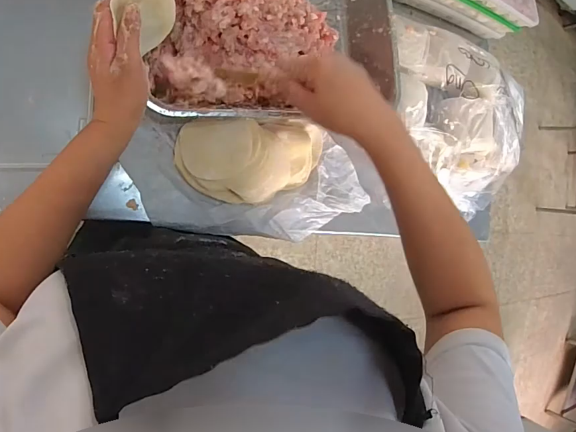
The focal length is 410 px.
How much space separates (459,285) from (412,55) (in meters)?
0.32

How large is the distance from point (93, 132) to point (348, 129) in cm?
22.8

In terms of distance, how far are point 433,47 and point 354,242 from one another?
3.513 feet

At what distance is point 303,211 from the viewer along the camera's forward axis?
0.52 meters

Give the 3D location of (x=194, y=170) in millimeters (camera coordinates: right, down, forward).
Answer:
(-104, -52, 447)

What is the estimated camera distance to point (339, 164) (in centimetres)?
54.7

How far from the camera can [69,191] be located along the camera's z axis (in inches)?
12.21

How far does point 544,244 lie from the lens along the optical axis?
205.1 cm

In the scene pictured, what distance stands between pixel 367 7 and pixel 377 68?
3.49 inches

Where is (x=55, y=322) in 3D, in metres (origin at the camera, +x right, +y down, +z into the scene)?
(-0.129, 0.061, 0.198)

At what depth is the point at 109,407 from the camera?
16.3cm

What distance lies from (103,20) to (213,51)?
14.5 centimetres

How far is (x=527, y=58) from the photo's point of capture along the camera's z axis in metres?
1.95

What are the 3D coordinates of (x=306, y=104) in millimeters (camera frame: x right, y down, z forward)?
(19, -103, 369)

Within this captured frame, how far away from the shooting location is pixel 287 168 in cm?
50.9

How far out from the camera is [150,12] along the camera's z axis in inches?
13.34

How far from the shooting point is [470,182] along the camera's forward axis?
2.003 ft
